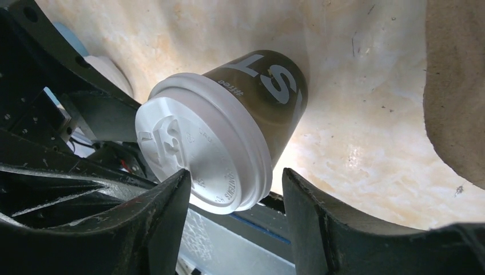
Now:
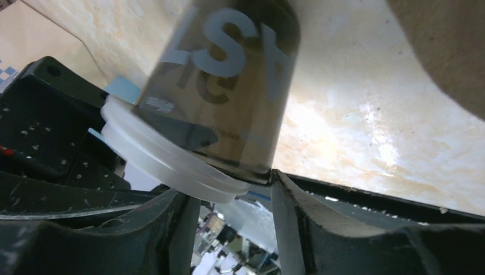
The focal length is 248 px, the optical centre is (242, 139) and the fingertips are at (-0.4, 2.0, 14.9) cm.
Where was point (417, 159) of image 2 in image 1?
[343, 181]
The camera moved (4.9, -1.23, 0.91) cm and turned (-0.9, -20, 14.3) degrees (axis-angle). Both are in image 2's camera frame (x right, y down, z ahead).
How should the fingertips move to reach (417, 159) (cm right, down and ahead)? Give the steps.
Same point in image 1: (343, 181)
Lens distortion: small
Corrected for the turn = (343, 181) rotated by (0.9, 20, -14.3) degrees = (475, 142)
Parallax in x = 475 − 417 = 58 px
Pixels from centre = 475 − 242 = 233 px
Depth = (focal length × move right − pixels from centre × move ahead) / parallax = (248 × 4.9 − 233 × 0.91) / 58 = (1215.2 − 212.03) / 58 = 1003.17 / 58 = 17.3 cm
Right of the camera = (x − centre x) × depth / focal length = (417 − 242) × 17.3 / 248 = 12.2 cm
Down from the camera = (y − centre y) × depth / focal length = (159 − 139) × 17.3 / 248 = 1.4 cm
From the fingertips = (right, down, depth) − fingertips = (12.2, 1.4, 17.3) − (-0.4, 2.0, 14.9) = (12.6, -0.6, 2.4) cm
Between the fingers? no
